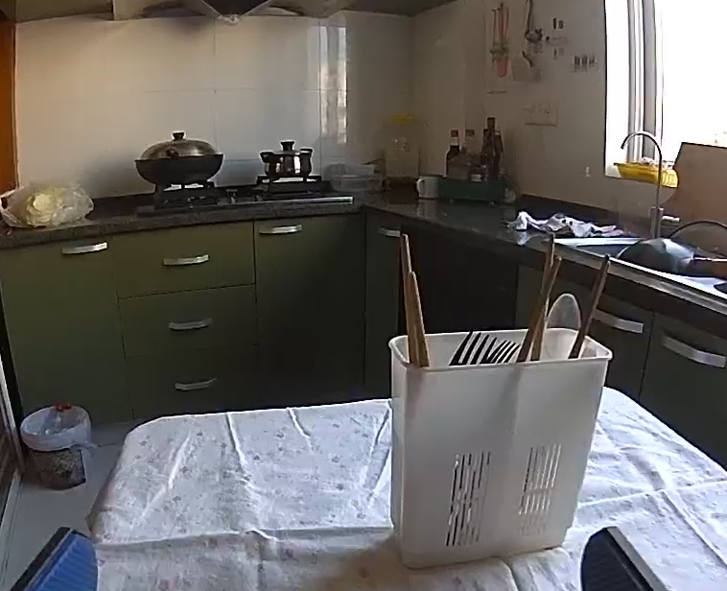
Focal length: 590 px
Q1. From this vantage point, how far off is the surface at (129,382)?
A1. 6.3 ft, roughly.

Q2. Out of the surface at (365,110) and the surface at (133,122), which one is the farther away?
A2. That would be the surface at (365,110).

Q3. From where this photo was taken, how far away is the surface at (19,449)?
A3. Approximately 5.6 ft.

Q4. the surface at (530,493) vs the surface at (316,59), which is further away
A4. I'd go with the surface at (316,59).

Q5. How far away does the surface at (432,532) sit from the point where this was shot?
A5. It's 1.2 ft away.

